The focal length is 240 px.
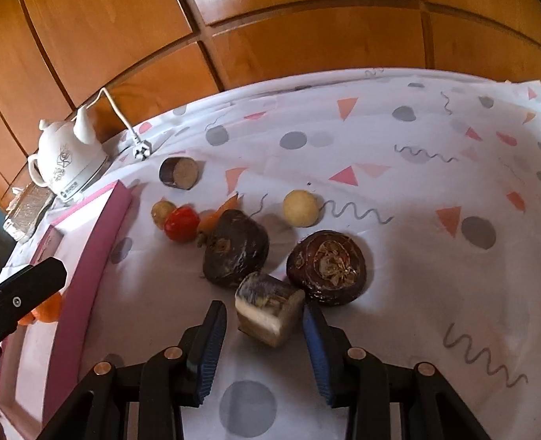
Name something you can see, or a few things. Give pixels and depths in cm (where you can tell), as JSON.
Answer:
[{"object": "pale cut chunk", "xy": [267, 309], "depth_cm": 10.2}, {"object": "red tomato", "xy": [181, 224], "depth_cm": 18.1}, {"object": "dark cut cylinder", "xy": [179, 173], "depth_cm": 23.1}, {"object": "patterned cloth", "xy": [427, 282], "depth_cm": 11.6}, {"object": "small carrot", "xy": [216, 215]}, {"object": "pale ball", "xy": [301, 208], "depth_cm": 16.3}]

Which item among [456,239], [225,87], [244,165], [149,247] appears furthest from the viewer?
[225,87]

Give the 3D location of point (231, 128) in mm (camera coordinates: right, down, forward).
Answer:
(-47, -114, 284)

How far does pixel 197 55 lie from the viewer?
0.348 metres

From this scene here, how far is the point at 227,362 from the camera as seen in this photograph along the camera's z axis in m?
0.114

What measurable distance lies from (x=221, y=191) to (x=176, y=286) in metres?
0.101

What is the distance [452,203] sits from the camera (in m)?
0.148

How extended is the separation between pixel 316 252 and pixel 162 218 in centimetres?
13.6

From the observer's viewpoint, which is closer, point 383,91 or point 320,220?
point 320,220

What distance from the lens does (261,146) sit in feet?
0.866

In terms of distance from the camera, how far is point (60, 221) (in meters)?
0.273

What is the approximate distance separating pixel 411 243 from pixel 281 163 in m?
0.143

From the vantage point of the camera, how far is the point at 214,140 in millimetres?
291

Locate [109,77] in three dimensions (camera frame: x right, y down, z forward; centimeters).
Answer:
(-33.4, -31.3, 36.4)

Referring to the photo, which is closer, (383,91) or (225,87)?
(383,91)

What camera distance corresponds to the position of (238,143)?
280 mm

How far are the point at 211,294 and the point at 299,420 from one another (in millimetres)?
95

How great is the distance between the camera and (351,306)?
0.397 ft
